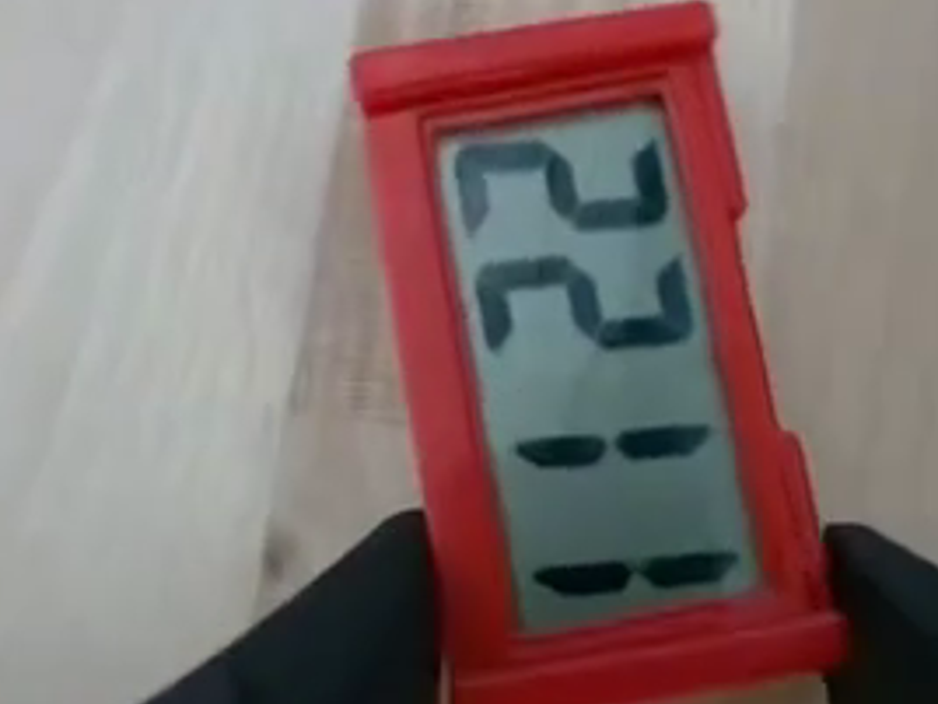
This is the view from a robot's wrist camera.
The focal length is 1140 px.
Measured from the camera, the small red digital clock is 95 mm away.
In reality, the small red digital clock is 30 mm wide.
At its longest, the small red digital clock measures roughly 57 mm.
